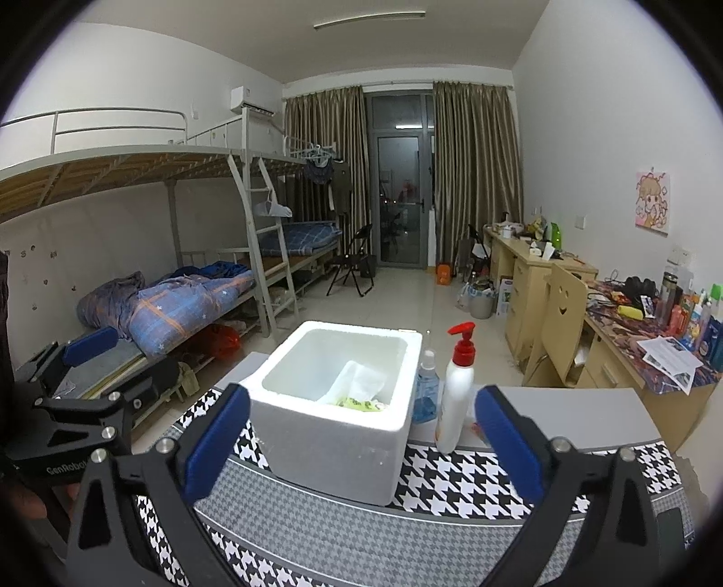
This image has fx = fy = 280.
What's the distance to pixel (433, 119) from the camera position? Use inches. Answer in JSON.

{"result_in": 120.9}

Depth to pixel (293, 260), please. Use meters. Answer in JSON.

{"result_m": 2.839}

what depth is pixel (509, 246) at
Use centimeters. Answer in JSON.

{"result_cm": 191.8}

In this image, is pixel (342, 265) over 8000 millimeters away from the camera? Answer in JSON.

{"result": false}

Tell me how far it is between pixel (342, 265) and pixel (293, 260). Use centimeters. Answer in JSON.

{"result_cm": 63.7}

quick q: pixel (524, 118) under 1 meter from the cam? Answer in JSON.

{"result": false}

